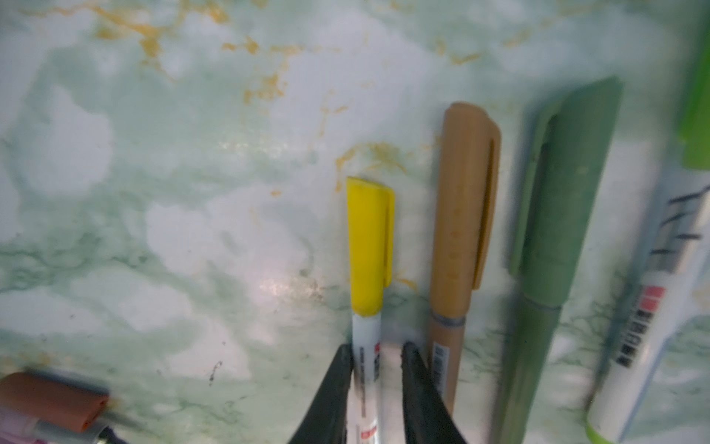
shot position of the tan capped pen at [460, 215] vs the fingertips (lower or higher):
higher
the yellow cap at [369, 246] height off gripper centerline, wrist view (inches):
1.8 up
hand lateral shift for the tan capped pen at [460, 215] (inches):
1.0 to the right
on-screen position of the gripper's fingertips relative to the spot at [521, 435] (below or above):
above
